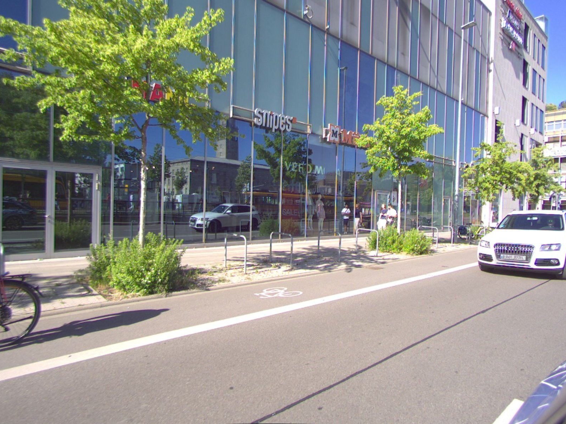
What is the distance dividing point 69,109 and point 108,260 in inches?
112

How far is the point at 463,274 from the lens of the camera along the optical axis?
29.2ft

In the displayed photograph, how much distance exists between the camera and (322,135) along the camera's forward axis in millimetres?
16007

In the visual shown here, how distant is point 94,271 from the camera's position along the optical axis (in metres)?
6.91

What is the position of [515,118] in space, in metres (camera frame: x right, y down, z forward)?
(21.40, -8.28, 33.07)

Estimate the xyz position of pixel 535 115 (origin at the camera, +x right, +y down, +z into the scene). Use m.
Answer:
(26.56, -9.81, 37.84)

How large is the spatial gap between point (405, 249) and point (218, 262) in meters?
7.18

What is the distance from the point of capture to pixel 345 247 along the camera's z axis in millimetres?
13193

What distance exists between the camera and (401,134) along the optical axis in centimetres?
1334

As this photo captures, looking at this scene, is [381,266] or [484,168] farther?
[484,168]

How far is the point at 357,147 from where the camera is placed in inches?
686

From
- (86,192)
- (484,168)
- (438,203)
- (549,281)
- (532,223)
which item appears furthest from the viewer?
(438,203)

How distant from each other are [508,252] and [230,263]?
691 cm

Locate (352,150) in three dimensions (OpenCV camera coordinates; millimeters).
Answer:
(3411, -2919, 17329)

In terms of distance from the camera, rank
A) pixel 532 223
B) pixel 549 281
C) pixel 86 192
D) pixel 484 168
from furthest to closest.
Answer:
pixel 484 168 → pixel 532 223 → pixel 86 192 → pixel 549 281

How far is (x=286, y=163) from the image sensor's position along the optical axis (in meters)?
17.7

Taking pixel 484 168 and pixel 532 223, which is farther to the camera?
pixel 484 168

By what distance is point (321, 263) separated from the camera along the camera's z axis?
32.7ft

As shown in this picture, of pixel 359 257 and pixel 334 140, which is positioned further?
pixel 334 140

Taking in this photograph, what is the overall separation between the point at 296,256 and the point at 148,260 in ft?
17.7

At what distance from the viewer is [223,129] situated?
812 centimetres

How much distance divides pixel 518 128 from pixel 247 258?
3419 cm

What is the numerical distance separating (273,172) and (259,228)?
9.91 ft
